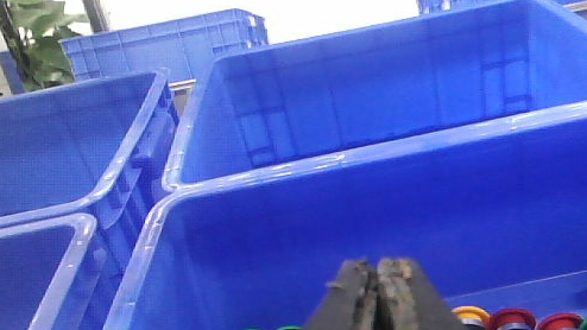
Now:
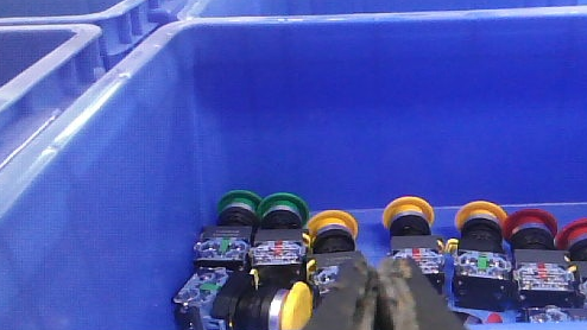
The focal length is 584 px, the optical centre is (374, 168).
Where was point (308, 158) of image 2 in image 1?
[302, 285]
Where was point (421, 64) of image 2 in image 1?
[390, 193]
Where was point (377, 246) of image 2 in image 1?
out of view
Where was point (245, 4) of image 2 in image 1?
[217, 113]
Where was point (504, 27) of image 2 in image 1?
[459, 152]
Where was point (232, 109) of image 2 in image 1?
[226, 260]
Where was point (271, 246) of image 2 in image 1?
out of view
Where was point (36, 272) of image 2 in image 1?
out of view
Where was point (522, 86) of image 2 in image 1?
[484, 194]
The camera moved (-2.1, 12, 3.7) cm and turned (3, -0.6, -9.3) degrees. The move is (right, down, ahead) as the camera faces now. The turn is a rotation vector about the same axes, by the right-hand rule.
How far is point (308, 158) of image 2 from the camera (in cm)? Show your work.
Same point in image 1: (302, 285)
Lens distortion: small
With the camera's turn undone = (302, 285) rotated by (-3, 0.6, 9.3) degrees = (287, 304)
Disparity in y = 304 - 158 = 146 px
Pixels from centre = 304 - 168 = 136 px
Depth = (focal length * move down - pixels from centre * move ahead) / disparity = (584 * 12 - 136 * 3.7) / 146 = (7008 - 503.2) / 146 = 6504.8 / 146 = 44.6 cm
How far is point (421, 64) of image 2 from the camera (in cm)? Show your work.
Same point in image 1: (390, 193)
Lens distortion: small
With the camera's turn undone = (390, 193) rotated by (-3, 0.6, 9.3) degrees = (389, 226)
Disparity in y = 226 - 64 = 162 px
Pixels from centre = 226 - 168 = 58 px
Depth = (focal length * move down - pixels from centre * move ahead) / disparity = (584 * 12 - 58 * 3.7) / 162 = (7008 - 214.6) / 162 = 6793.4 / 162 = 41.9 cm
